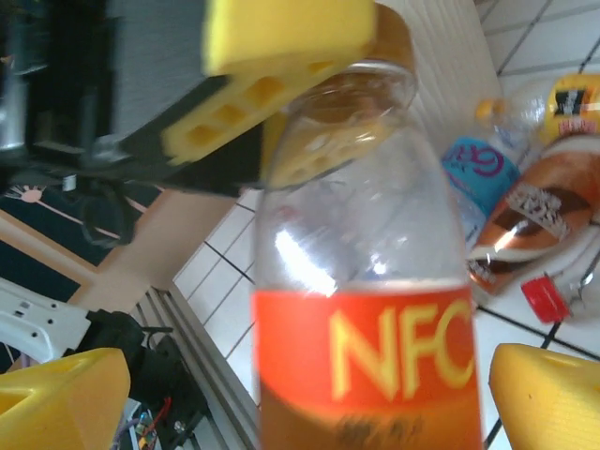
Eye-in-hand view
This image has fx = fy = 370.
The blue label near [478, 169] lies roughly 0.276 m from the fingertips.
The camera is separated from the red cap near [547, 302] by 0.237 m.
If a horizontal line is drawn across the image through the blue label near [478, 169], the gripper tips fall below it.
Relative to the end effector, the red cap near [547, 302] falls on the right.
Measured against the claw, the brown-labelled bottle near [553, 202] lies right.
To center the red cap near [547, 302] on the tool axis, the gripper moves 0.157 m right and 0.076 m down.
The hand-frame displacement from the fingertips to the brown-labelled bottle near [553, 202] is 0.179 m right, 0.027 m down and 0.176 m forward.
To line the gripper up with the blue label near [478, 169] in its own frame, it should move 0.148 m right and 0.021 m down.
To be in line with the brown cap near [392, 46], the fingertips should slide 0.021 m right.
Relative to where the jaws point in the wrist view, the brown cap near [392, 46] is 0.072 m up.
